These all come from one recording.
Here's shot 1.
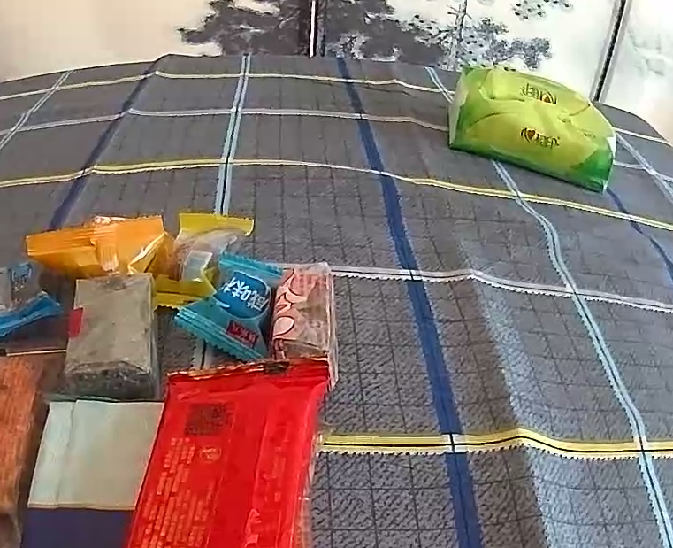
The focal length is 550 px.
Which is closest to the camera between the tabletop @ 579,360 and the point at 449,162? The tabletop @ 579,360.
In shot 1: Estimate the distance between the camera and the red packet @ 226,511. About 5.7 inches.
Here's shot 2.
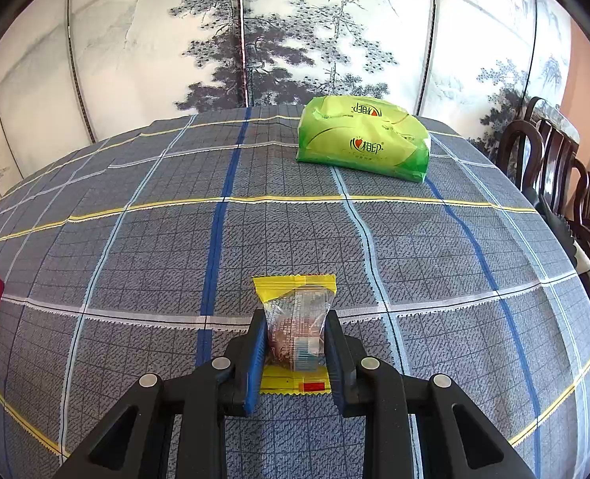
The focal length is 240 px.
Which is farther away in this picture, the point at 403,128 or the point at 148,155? The point at 148,155.
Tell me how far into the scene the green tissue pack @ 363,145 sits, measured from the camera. About 8.2 inches.
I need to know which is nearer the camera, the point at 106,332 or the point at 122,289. The point at 106,332.
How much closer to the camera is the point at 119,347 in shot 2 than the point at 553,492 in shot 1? 3.6 inches.
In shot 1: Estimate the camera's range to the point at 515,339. About 10.5 inches.
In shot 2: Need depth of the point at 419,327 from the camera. About 4.8 inches.
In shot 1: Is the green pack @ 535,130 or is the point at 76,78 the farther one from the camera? The point at 76,78.
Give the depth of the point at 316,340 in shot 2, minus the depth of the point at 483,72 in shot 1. -13.1 inches.
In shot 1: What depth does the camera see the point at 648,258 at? About 13.9 inches.
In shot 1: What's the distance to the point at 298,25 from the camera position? About 27.9 inches.
